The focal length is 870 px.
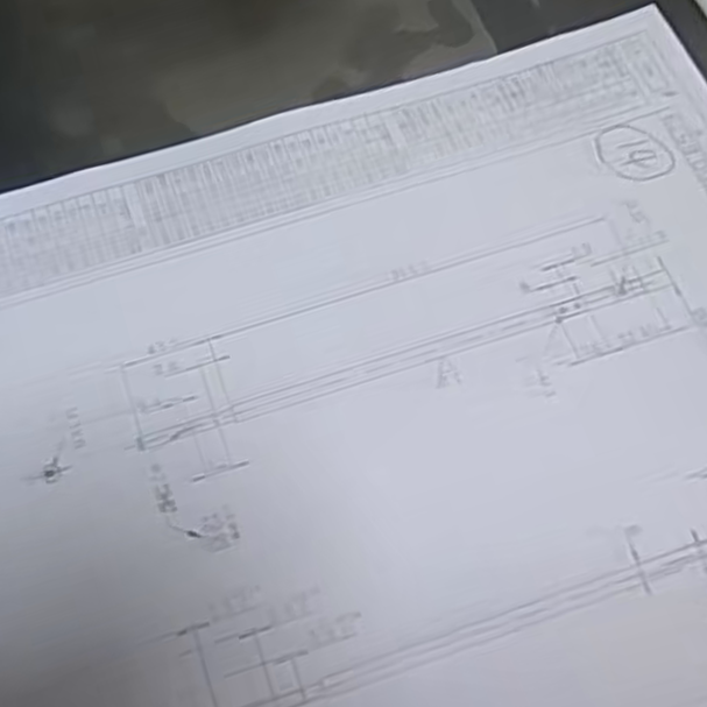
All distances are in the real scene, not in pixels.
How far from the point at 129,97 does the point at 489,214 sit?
0.10m

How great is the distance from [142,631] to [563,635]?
0.09m

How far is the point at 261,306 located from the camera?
8.50 inches

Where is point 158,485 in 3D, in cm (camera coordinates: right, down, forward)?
(-4.5, 2.9, 19.8)

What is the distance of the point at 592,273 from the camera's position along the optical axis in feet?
0.76

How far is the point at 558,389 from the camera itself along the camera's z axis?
21.8cm

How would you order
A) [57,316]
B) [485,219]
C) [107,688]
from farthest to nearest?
[485,219] > [57,316] > [107,688]

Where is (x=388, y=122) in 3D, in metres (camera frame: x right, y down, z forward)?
(0.009, -0.064, 0.239)

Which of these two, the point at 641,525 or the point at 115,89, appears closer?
the point at 641,525

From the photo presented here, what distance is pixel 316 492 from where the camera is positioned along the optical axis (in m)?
0.20

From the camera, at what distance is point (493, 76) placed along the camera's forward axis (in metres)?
0.25

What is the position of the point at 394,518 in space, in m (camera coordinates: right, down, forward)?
(0.008, 0.036, 0.204)

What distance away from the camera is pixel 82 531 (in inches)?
7.59

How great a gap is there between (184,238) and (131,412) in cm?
4.8

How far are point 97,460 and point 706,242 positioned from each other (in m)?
0.16

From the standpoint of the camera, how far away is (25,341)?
206mm

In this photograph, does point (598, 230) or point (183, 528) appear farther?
point (598, 230)

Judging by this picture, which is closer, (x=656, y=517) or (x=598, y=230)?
(x=656, y=517)

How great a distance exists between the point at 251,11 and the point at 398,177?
7.1cm

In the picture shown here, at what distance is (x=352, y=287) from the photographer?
0.724 ft

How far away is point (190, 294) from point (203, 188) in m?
0.03

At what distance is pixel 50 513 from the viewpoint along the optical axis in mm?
193

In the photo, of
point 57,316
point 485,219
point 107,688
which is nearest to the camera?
point 107,688
